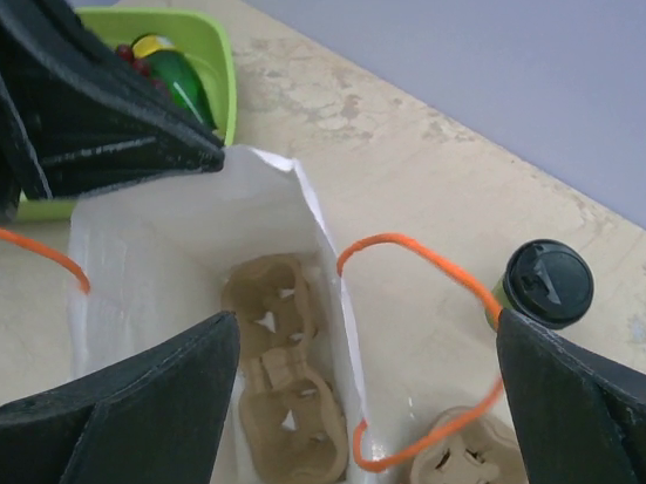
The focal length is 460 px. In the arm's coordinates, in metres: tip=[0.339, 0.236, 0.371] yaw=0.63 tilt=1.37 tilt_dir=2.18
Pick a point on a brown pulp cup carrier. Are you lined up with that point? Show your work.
Brown pulp cup carrier: pixel (468, 481)
Spot straight below the gripper: (330, 450)
Gap right in the image ≈ 0.131 m
Gap up in the image ≈ -0.030 m
Image right, in the arm's axes = (cos(yaw), sin(yaw)) = (cos(0.63), sin(0.63)) = (0.808, 0.589)
Image up, in the arm's axes = (-sin(yaw), cos(yaw)) = (-0.589, 0.808)
Move = gap right × image right + gap up × image up = 0.131 × (0.808, 0.589) + (-0.030) × (-0.589, 0.808) = (0.124, 0.053) m
Goal = tip + move = (0.339, 0.236) + (0.124, 0.053) = (0.463, 0.289) m
Distance to move = √(0.124² + 0.053²) = 0.135 m
Lined up (within 0.02 m)? 0.135 ≥ 0.02, so no
